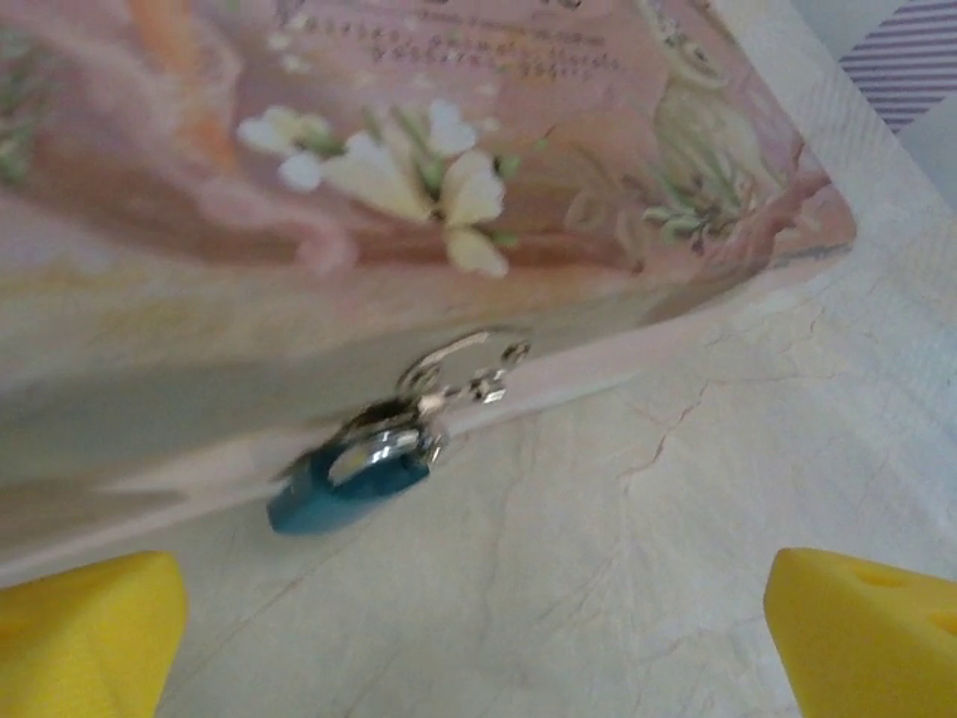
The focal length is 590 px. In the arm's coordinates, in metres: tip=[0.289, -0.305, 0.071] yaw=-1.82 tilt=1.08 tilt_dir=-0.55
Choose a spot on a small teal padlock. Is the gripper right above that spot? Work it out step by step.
Small teal padlock: pixel (380, 455)
Going straight down, the gripper lands at: (364, 624)
Gap right in the image ≈ -0.018 m (measured in the arm's xy plane; from this camera angle, the point appears right of the landing spot)
Gap up in the image ≈ 0.018 m
Image right, in the arm's axes = (cos(yaw), sin(yaw)) = (cos(-1.82), sin(-1.82)) = (-0.247, -0.969)
Image up, in the arm's axes = (-sin(yaw), cos(yaw)) = (0.969, -0.247)
Move = gap right × image right + gap up × image up = -0.018 × (-0.247, -0.969) + 0.018 × (0.969, -0.247) = (0.022, 0.013) m
Goal = tip + move = (0.289, -0.305) + (0.022, 0.013) = (0.311, -0.292) m
Distance to move = √(0.022² + 0.013²) = 0.026 m
Lined up (within 0.02 m)? 0.026 ≥ 0.02, so no
